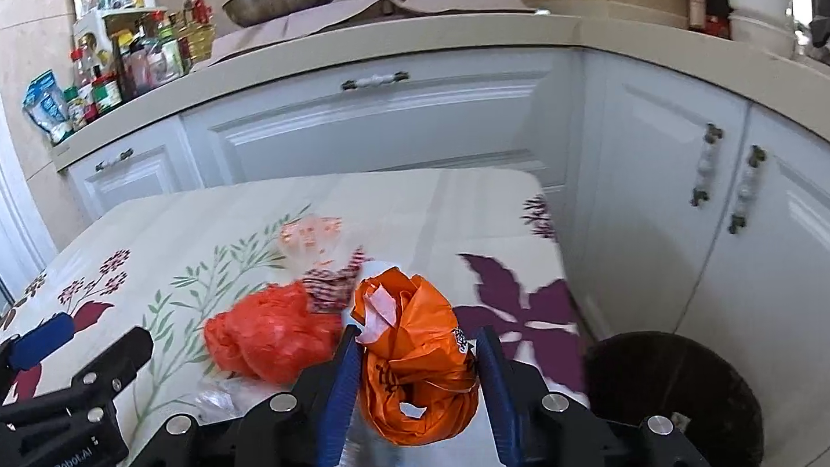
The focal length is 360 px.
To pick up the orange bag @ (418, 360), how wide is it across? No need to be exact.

34 millimetres wide.

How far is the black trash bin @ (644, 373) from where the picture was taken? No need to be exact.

Its depth is about 400 millimetres.

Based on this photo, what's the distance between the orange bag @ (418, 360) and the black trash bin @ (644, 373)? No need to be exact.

Looks like 448 millimetres.

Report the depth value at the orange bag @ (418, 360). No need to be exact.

The depth is 105 millimetres.

